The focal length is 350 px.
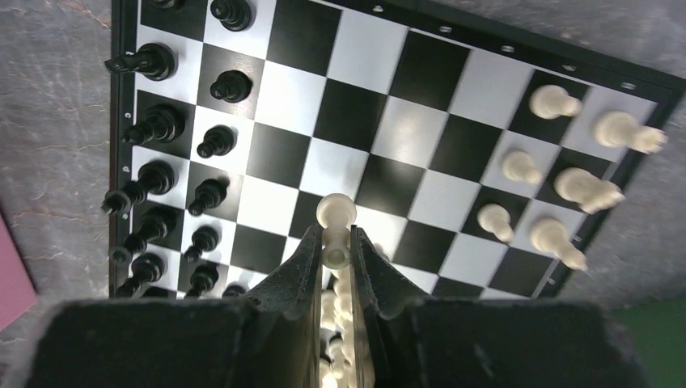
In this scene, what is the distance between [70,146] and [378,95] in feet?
0.625

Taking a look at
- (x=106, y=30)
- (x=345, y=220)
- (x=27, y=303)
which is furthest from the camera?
(x=27, y=303)

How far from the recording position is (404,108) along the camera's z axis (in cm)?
17.8

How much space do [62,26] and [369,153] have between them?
0.179m

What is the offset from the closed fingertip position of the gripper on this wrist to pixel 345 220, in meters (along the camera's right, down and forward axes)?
(0.004, -0.006, 0.012)

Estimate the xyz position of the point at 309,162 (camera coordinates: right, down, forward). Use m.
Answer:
(-0.018, -0.018, 0.191)

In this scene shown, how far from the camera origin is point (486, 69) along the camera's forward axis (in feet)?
0.555

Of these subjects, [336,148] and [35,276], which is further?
[35,276]

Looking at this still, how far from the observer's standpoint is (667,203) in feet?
0.683

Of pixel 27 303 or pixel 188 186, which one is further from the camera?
pixel 27 303

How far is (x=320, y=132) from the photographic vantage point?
0.608 feet

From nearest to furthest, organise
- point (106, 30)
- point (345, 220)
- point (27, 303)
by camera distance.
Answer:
point (345, 220)
point (106, 30)
point (27, 303)

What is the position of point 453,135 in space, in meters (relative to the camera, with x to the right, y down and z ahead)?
(0.059, -0.031, 0.182)

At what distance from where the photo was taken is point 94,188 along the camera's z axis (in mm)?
223

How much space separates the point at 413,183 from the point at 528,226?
0.240 ft

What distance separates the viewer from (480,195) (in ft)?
0.638

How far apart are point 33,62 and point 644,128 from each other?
31.4 centimetres

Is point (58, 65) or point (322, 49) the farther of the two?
point (58, 65)

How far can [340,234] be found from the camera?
14.7 cm

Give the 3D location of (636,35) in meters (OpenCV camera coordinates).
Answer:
(0.149, -0.081, 0.175)

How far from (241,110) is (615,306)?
0.277 meters

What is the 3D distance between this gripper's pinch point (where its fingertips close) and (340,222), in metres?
0.012

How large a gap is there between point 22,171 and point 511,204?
302mm

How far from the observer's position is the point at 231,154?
19.2 centimetres

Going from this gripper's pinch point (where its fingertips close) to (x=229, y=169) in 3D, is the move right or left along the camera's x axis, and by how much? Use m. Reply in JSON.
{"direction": "left", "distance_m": 0.061}

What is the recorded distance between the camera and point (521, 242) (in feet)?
0.671

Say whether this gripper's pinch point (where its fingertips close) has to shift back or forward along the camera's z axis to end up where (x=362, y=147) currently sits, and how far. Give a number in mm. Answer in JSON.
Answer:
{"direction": "forward", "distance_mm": 38}
